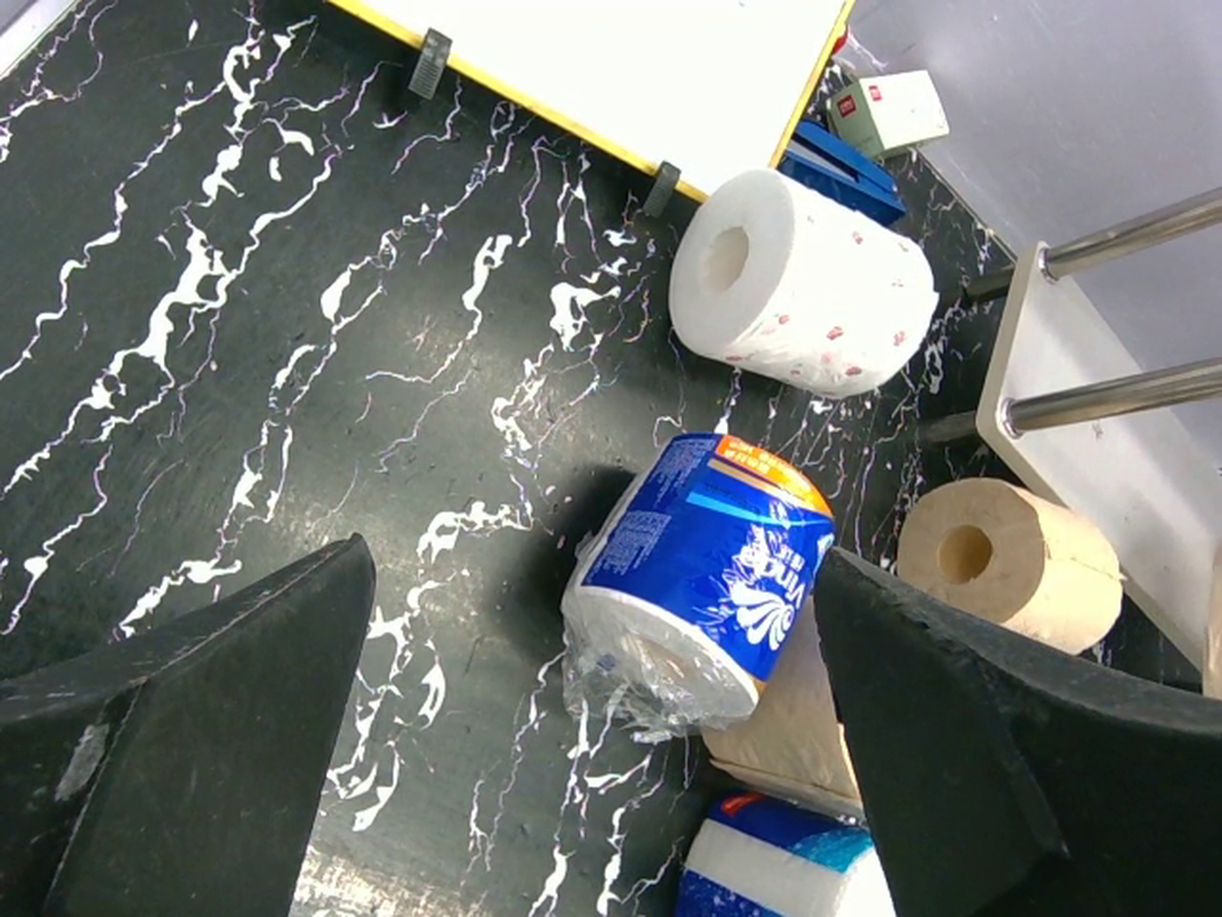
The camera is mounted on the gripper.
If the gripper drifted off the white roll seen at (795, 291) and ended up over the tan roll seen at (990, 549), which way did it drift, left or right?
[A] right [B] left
A
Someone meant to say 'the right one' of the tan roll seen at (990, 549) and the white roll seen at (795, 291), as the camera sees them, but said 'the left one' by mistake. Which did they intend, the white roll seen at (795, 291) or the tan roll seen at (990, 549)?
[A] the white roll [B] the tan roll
B
